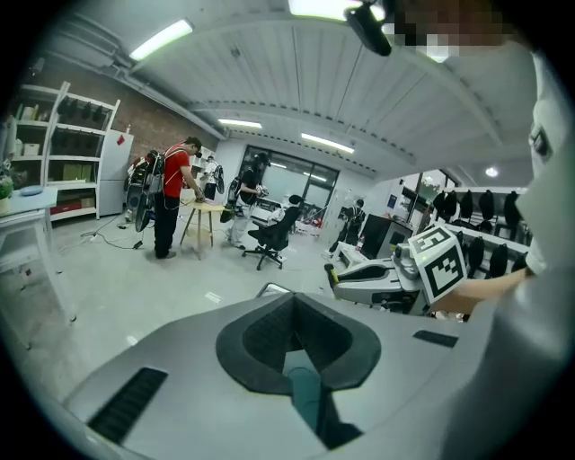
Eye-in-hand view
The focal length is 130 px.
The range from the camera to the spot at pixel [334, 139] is 294.9 centimeters.
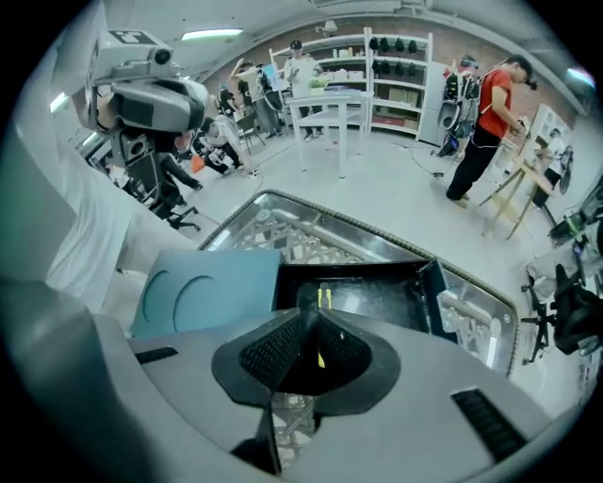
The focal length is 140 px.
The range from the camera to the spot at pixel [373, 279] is 17.7 centimeters.
